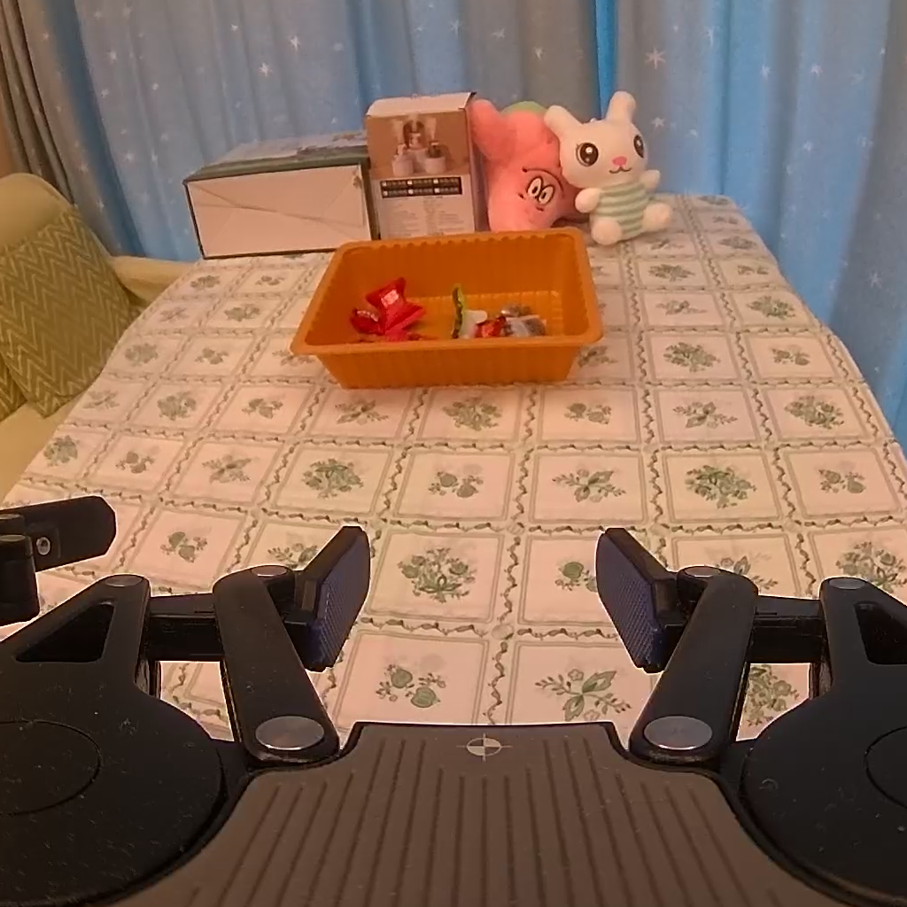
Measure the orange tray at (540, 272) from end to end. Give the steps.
Physical span ≈ 27.1 cm
Endpoints: (302, 320), (597, 302)
Span in pixels = sqrt((597 - 302)^2 + (320 - 302)^2) = 296 px
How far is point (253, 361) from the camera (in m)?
0.671
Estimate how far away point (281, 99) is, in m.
1.143
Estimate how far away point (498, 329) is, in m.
0.632
